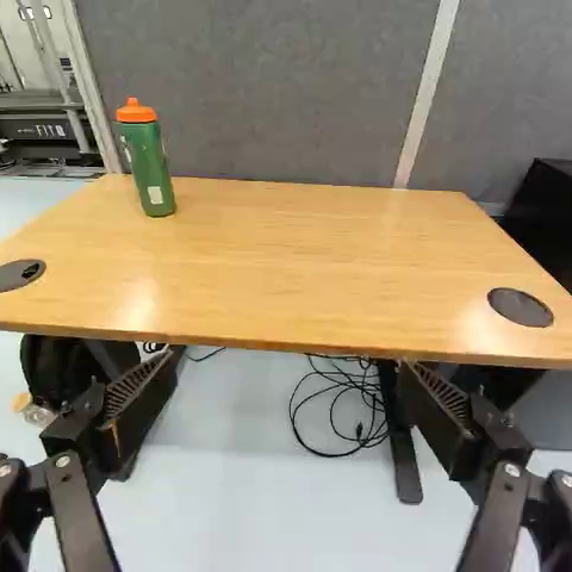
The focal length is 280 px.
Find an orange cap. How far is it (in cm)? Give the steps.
Pixel: (134, 112)
Opposite edges: (117, 109), (153, 109)
Size in pixels = 153 - 117 = 36 px
Actual size ≈ 6.5 cm
Distance = focal length · actual size / size in pixels = 280 · 6.5 / 36 = 50.6 cm
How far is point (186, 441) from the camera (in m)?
0.92
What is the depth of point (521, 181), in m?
0.83
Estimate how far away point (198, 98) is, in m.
0.74
